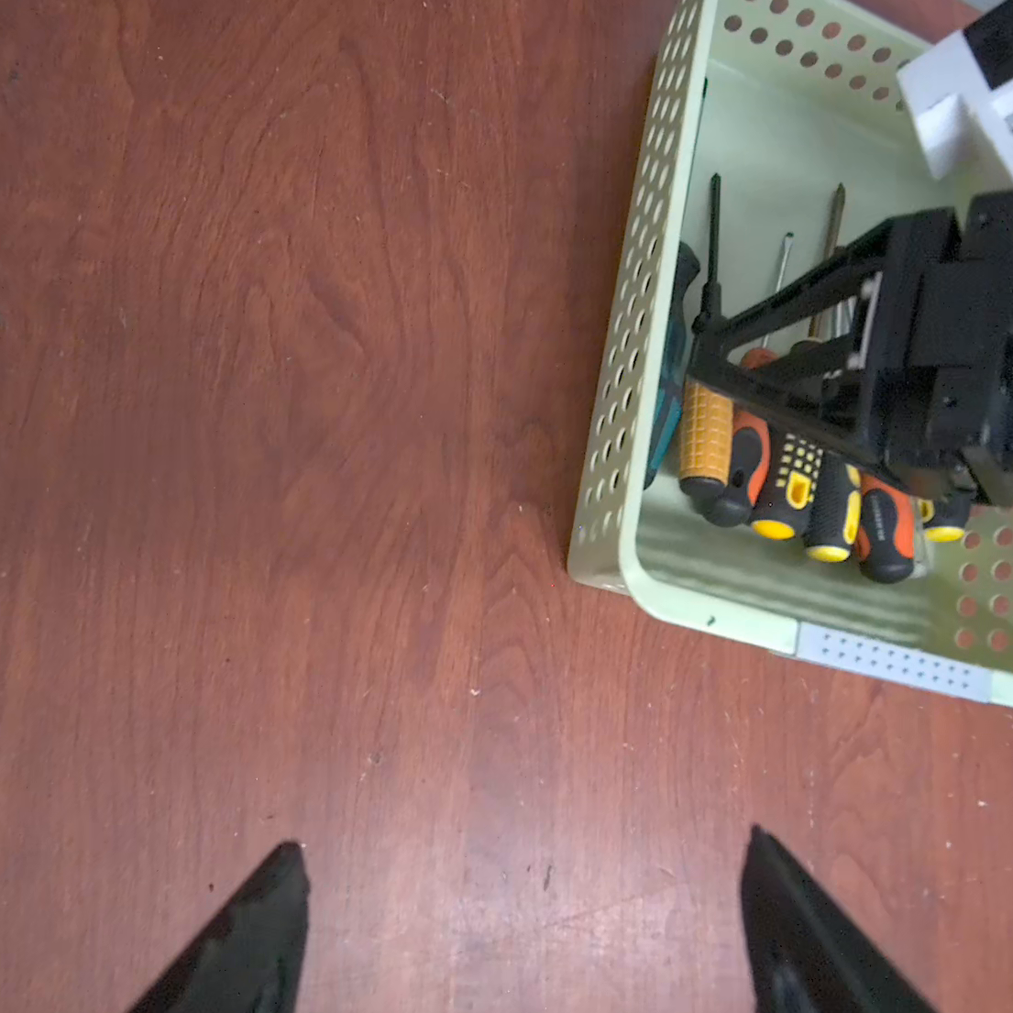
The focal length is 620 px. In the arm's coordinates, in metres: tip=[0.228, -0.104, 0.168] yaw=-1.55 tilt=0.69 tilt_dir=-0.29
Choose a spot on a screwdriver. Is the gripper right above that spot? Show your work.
Screwdriver: pixel (705, 435)
Going straight down, the gripper lands at: (427, 716)
Error right in the image ≈ 0.110 m
Error up in the image ≈ 0.107 m
Image right, in the arm's axes = (cos(yaw), sin(yaw)) = (cos(-1.55), sin(-1.55)) = (0.021, -1.000)
Image up, in the arm's axes = (-sin(yaw), cos(yaw)) = (1.000, 0.021)
Move = error right · image right + error up · image up = 0.110 · (0.021, -1.000) + 0.107 · (1.000, 0.021) = (0.109, -0.108) m
New position = tip + move = (0.228, -0.104) + (0.109, -0.108) = (0.337, -0.212) m
Distance to move = √(0.109² + (-0.108)²) = 0.153 m
Lined up (within 0.02 m)? 0.153 ≥ 0.02, so no
